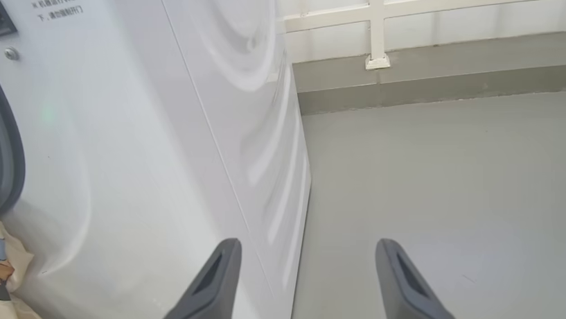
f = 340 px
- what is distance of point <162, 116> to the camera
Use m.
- Approximately 0.222 meters.
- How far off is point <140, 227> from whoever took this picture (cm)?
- Depth: 28.9 centimeters.
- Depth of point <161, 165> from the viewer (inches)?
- The camera is 9.6 inches from point <161, 165>.
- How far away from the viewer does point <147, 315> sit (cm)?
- That's 38.9 centimeters.
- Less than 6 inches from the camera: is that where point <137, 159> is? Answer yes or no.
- No
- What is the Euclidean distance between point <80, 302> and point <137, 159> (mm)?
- Roughly 265 millimeters.
